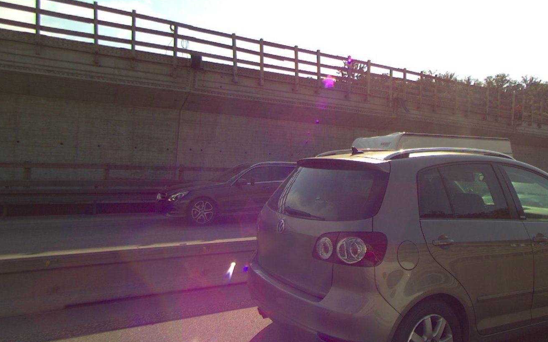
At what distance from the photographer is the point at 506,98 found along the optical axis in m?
23.9

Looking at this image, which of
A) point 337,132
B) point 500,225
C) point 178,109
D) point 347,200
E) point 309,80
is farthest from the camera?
point 337,132

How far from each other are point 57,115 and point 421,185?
1398 centimetres

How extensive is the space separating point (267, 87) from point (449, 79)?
11.0 meters

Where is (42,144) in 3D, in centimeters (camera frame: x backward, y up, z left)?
(-1375, 83, 754)

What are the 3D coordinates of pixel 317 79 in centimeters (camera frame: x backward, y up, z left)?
(-1742, 378, -189)

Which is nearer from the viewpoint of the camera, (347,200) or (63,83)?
(347,200)

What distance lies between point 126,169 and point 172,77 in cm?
357

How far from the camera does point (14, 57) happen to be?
1239 cm

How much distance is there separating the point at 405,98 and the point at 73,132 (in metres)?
14.7

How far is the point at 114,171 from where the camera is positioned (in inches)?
581

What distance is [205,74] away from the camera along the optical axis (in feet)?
49.7

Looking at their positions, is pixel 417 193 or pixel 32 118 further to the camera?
pixel 32 118

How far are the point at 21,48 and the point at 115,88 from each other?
280cm

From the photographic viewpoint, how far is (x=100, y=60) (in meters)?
13.5

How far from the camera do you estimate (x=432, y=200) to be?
2870mm

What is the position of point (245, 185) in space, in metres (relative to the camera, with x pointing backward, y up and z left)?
(-2.16, -0.07, 0.15)

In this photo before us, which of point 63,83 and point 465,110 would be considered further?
point 465,110

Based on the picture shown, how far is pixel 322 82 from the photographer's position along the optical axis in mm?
17589

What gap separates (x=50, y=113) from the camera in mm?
13804

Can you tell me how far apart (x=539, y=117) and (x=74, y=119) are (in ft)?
88.6

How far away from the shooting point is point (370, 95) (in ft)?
61.9

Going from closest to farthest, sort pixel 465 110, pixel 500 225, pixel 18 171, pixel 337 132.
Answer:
pixel 500 225
pixel 18 171
pixel 337 132
pixel 465 110
